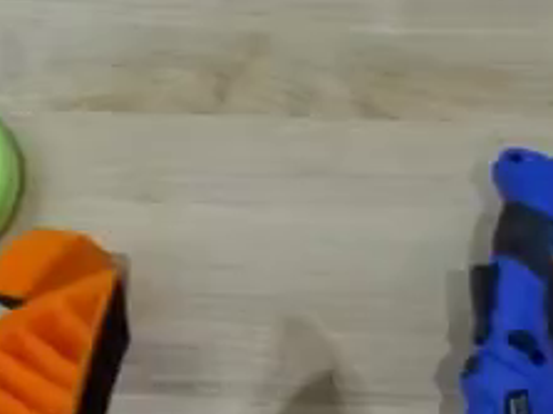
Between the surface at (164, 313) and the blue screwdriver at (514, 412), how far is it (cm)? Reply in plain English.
Straight-line distance, the blue screwdriver at (514, 412) to the surface at (164, 313): 16 centimetres.
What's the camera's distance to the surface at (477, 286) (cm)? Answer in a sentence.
From where the picture was taken, the surface at (477, 286) is about 39 centimetres away.
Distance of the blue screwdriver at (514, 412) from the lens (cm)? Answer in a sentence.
Seen from the camera, the blue screwdriver at (514, 412) lies at a depth of 35 centimetres.
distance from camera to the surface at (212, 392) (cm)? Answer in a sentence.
The surface at (212, 392) has a depth from the camera of 41 centimetres.
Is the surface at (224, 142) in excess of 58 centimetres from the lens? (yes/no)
No.
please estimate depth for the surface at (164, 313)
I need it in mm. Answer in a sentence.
From the lens, the surface at (164, 313) is about 421 millimetres away.
